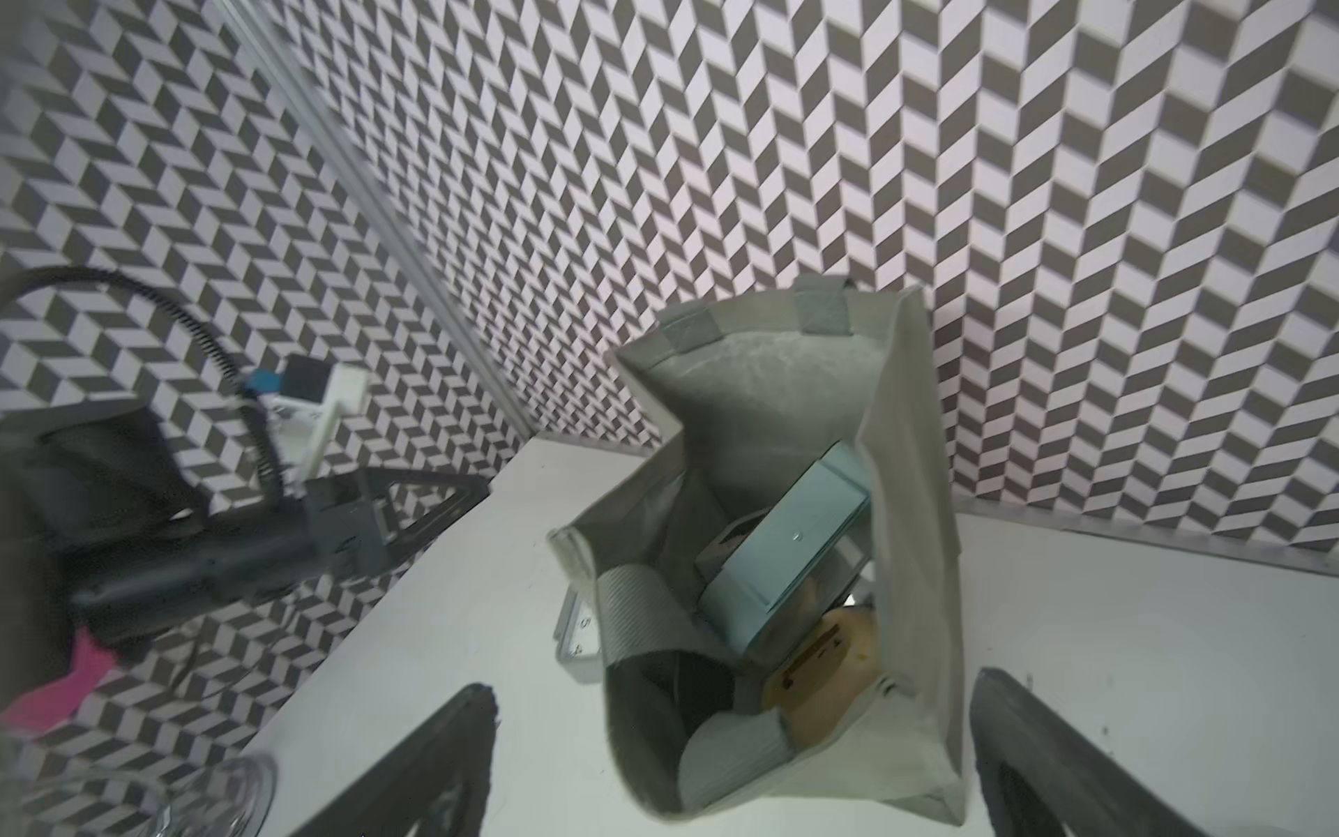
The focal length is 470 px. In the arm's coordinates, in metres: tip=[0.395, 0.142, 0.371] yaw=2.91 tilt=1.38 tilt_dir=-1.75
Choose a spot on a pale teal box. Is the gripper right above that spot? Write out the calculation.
Pale teal box: pixel (790, 542)
Where the gripper would land: below the image
Gap right in the image ≈ 0.018 m
Gap up in the image ≈ 0.144 m
Image right, in the arm's axes = (cos(yaw), sin(yaw)) = (cos(2.91), sin(2.91)) = (-0.973, 0.230)
Image up, in the arm's axes = (-sin(yaw), cos(yaw)) = (-0.230, -0.973)
Move = gap right · image right + gap up · image up = 0.018 · (-0.973, 0.230) + 0.144 · (-0.230, -0.973) = (-0.051, -0.136) m
Target = tip + move = (0.395, 0.142) + (-0.051, -0.136) = (0.344, 0.006) m
Length of the move = √((-0.051)² + (-0.136)²) = 0.145 m
Lined up (within 0.02 m)? 0.145 ≥ 0.02, so no
